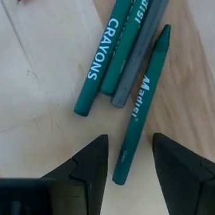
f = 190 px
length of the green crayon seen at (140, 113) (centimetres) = 9
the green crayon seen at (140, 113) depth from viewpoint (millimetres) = 102
